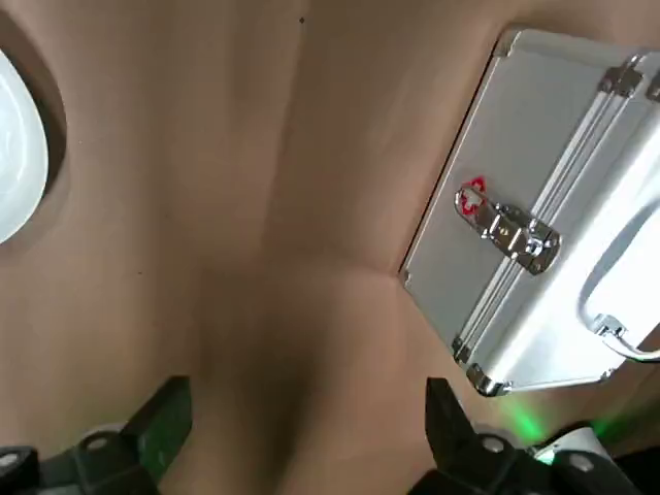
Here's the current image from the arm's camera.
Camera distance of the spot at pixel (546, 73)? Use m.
0.268 meters.
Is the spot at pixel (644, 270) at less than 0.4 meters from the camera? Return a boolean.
True
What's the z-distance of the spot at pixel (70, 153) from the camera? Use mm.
262 millimeters.
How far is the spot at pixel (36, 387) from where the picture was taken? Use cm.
36.0 centimeters.
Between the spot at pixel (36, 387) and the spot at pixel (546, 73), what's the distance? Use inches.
19.2 inches.
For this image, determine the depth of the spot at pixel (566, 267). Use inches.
10.0 inches.
